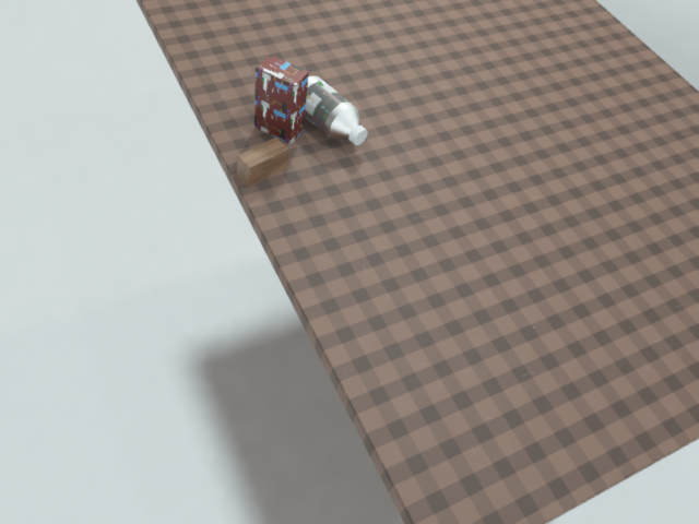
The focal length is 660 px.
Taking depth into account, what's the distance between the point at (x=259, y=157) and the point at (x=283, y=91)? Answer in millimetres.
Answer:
110
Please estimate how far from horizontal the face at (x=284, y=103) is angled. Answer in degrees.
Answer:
90
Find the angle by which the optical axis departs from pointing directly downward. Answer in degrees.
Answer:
37
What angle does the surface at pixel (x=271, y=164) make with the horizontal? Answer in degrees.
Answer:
89
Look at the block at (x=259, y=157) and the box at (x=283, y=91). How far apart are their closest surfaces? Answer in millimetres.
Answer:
37
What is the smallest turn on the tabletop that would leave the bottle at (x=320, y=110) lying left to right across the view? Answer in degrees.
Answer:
47
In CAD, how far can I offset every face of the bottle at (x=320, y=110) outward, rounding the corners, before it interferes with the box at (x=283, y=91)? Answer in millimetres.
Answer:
8
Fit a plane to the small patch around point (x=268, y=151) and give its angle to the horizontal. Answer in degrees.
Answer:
1
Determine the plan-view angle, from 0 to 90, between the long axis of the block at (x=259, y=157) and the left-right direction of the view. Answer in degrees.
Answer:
41
